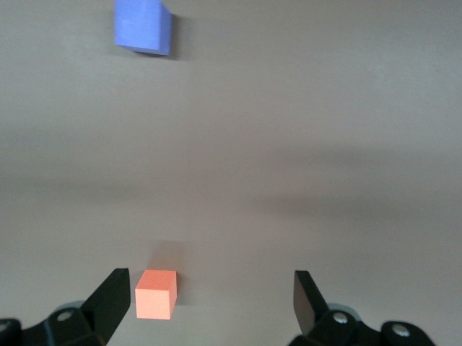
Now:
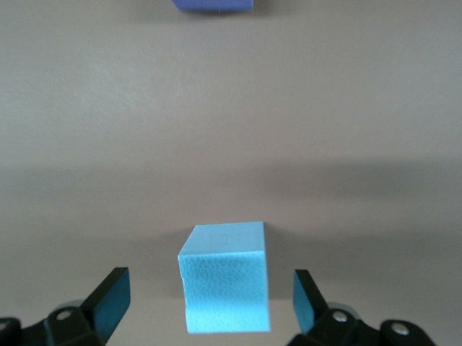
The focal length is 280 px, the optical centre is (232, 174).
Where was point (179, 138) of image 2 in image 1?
[130, 116]
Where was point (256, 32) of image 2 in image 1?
[170, 66]
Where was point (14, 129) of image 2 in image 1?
[39, 104]
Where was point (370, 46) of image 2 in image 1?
[225, 79]
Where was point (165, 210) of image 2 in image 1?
[123, 153]
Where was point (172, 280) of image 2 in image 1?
[126, 190]
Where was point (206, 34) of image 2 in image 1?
[145, 65]
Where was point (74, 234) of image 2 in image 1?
[72, 164]
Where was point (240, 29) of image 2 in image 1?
[162, 64]
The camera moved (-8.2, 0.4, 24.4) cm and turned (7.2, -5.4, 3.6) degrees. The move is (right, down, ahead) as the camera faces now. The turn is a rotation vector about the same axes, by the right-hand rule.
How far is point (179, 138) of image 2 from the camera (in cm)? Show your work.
Match in image 1: (130, 116)
Lens distortion: small
Corrected for the turn = (130, 116) rotated by (-7.2, 5.4, -3.6) degrees = (158, 158)
Parallax in x = 158 − 179 = -21 px
Pixels from centre = 158 − 232 = -74 px
Depth = (focal length × move right − pixels from centre × move ahead) ÷ parallax = (280 × (-8.2) − (-74) × 24.4) ÷ (-21) = (-2296 − (-1805.6)) ÷ (-21) = -490.4 ÷ (-21) = 23.4 cm
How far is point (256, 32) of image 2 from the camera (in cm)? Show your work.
Match in image 1: (170, 66)
Lens distortion: small
Corrected for the turn = (170, 66) rotated by (-7.2, 5.4, -3.6) degrees = (194, 109)
Parallax in y = 109 − 32 = 77 px
Pixels from centre = 109 − 174 = -65 px
Depth = (focal length × move down − pixels from centre × move ahead) ÷ parallax = (280 × 0.4 − (-65) × 24.4) ÷ 77 = (112 − (-1586)) ÷ 77 = 1698 ÷ 77 = 22.1 cm
